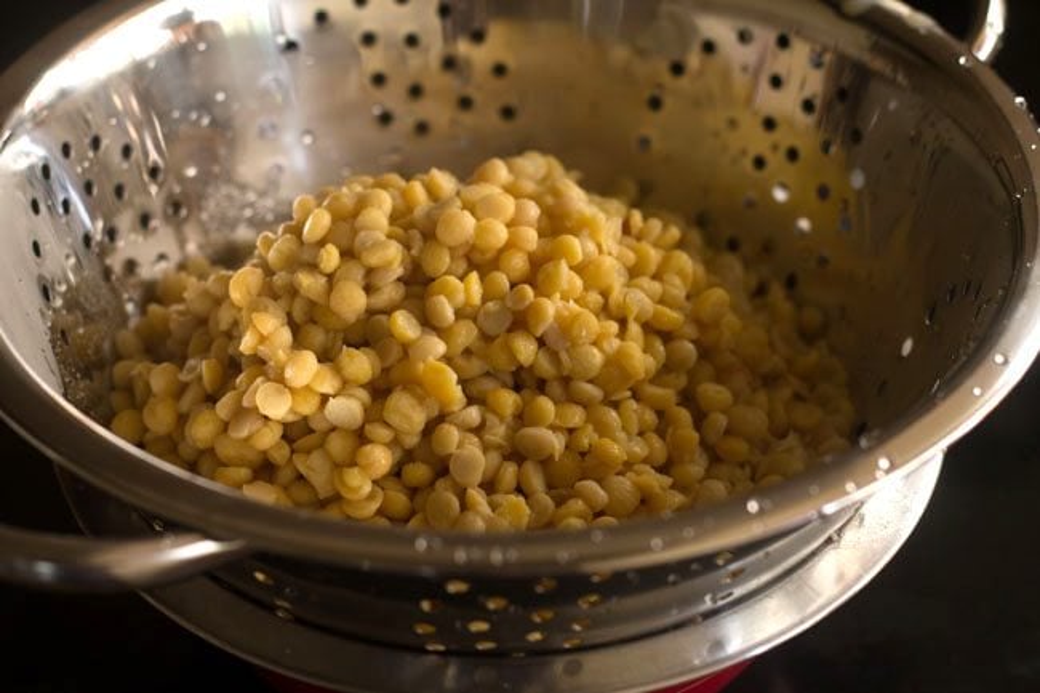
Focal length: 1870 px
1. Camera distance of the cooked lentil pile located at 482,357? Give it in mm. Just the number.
398
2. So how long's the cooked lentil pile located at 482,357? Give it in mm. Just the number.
155
